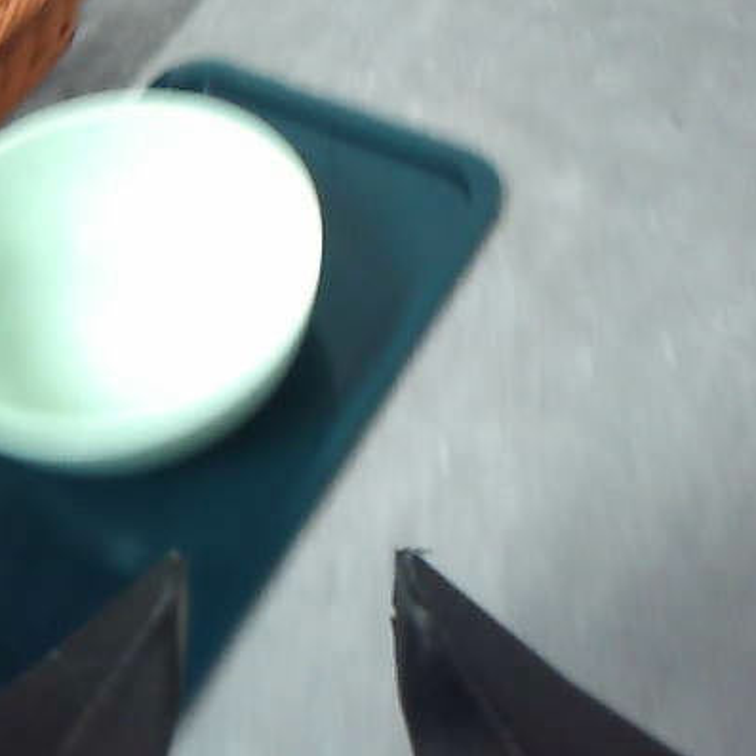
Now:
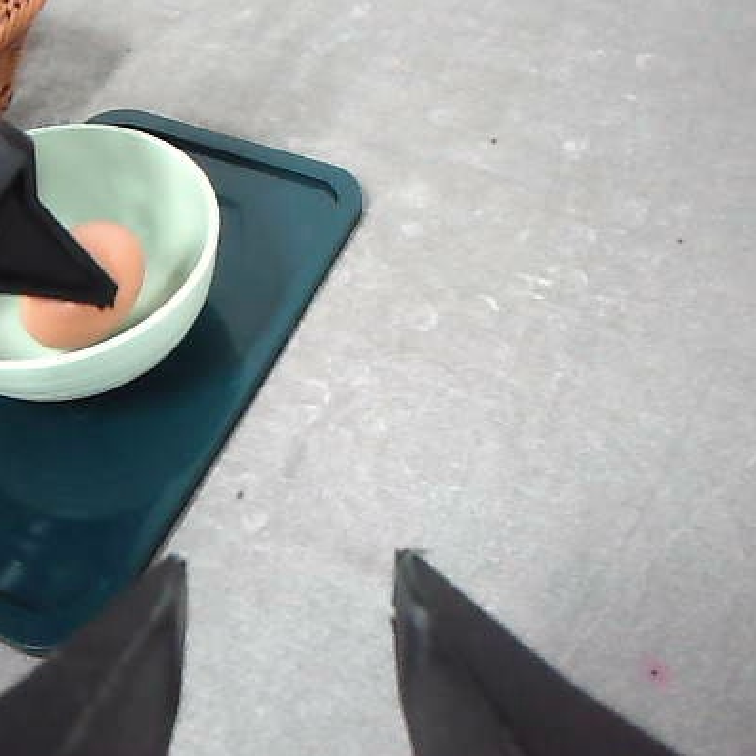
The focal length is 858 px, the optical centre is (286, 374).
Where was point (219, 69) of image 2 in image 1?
[329, 5]
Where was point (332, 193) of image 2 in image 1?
[462, 184]
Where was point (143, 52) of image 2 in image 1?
out of view
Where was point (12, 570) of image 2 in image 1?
hidden
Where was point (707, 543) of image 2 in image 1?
out of view
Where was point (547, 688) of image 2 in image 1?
on the gripper
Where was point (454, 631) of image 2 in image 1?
on the gripper
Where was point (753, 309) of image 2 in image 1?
out of view
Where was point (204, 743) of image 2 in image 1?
out of view
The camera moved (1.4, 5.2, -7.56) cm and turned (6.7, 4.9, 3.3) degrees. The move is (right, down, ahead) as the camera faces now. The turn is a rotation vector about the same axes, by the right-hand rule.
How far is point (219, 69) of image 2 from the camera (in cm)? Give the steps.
Same point in image 1: (329, 5)
Lens distortion: small
Without the rotation = (329, 5) rotated by (-6.7, -4.9, -3.3) degrees = (238, 119)
Parallax in y = 119 - 69 = 50 px
Pixels from centre = 119 - 374 = -255 px
Depth = (focal length * move down - pixels from centre * move ahead) / parallax = (858 * 5.2 - (-255) * (-7.56)) / 50 = (4461.6 - 1927.8) / 50 = 2533.8 / 50 = 50.7 cm
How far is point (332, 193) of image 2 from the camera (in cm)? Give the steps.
Same point in image 1: (462, 184)
Lens distortion: small
Without the rotation = (462, 184) rotated by (-6.7, -4.9, -3.3) degrees = (376, 281)
Parallax in y = 281 - 193 = 88 px
Pixels from centre = 281 - 374 = -93 px
Depth = (focal length * move down - pixels from centre * move ahead) / parallax = (858 * 5.2 - (-93) * (-7.56)) / 88 = (4461.6 - 703.08) / 88 = 3758.52 / 88 = 42.7 cm
